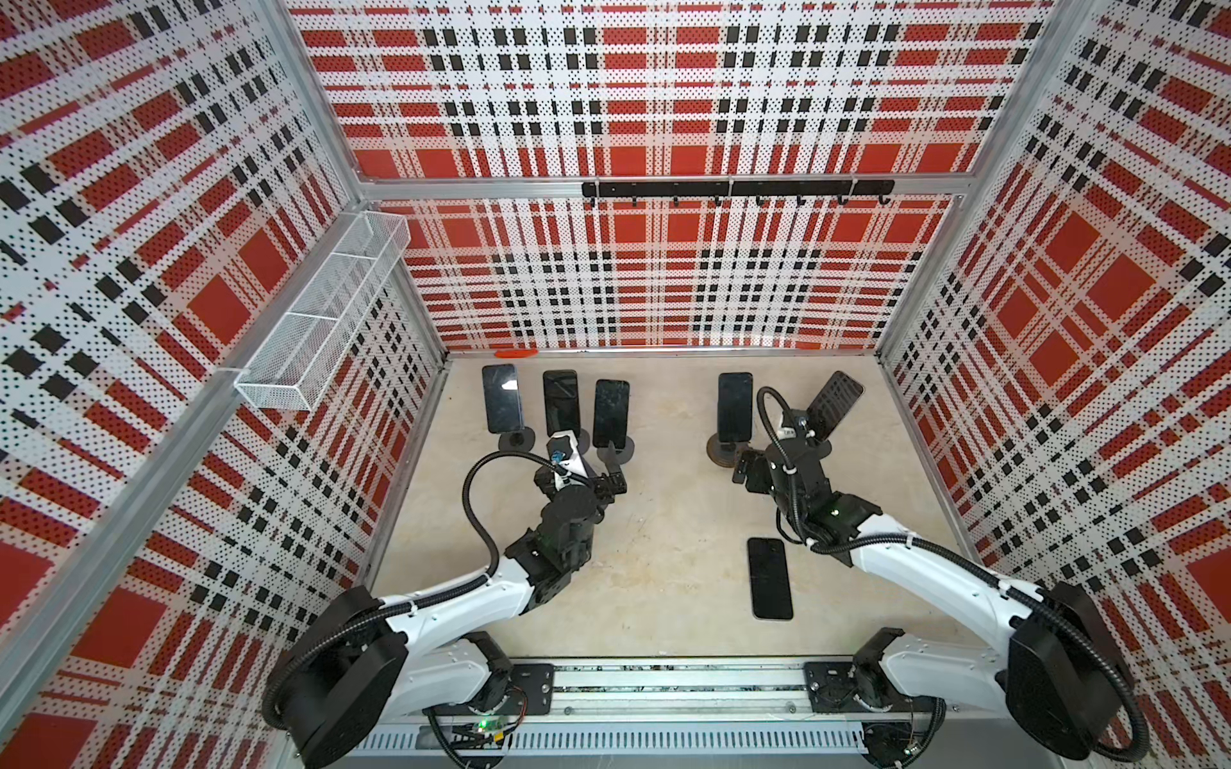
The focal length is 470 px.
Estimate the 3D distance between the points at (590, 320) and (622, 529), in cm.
55.8
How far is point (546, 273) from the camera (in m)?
1.10
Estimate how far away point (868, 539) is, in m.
0.55
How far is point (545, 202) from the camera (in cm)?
95.7
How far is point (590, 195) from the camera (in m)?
0.90
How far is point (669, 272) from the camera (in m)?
1.10
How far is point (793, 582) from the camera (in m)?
0.87
